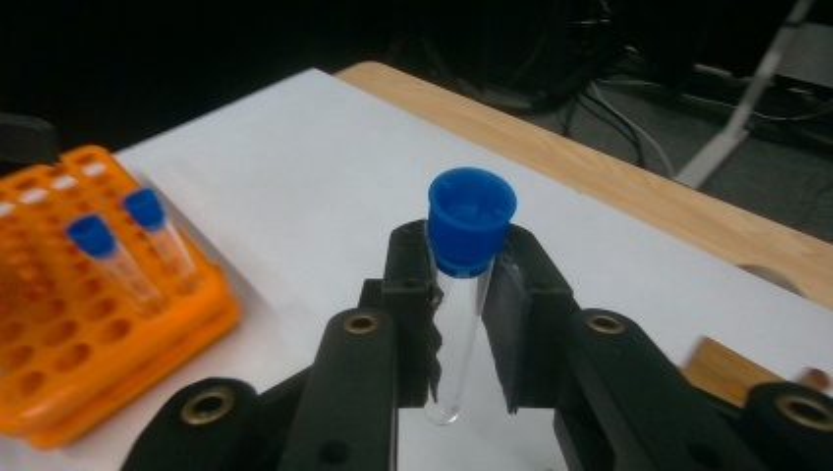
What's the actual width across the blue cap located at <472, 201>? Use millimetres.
13 millimetres
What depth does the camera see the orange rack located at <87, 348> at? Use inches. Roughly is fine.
9 inches
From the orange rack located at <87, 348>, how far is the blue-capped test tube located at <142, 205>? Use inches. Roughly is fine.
4 inches
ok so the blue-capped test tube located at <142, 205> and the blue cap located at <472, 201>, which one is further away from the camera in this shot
the blue-capped test tube
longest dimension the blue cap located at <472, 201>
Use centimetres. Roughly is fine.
2 centimetres
